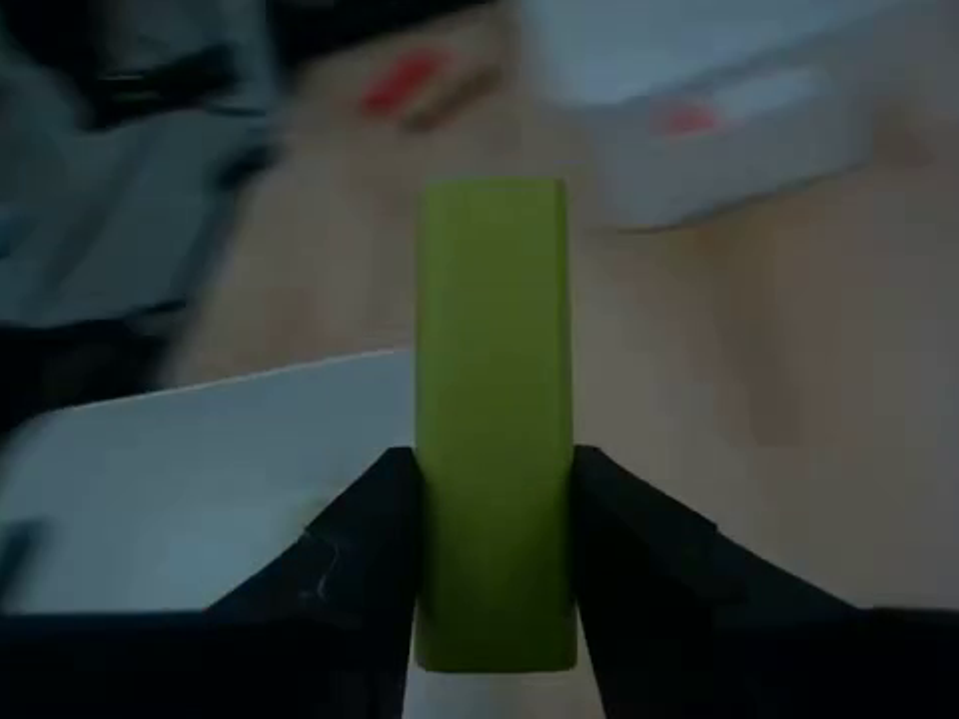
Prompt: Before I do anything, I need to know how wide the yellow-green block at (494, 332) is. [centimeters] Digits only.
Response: 2.2

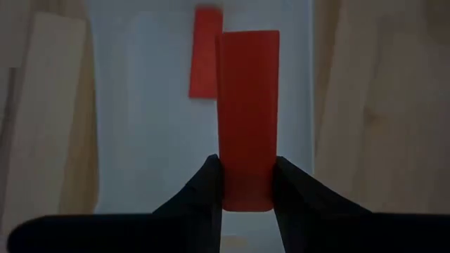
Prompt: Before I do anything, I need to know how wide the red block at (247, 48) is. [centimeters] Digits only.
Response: 2.3

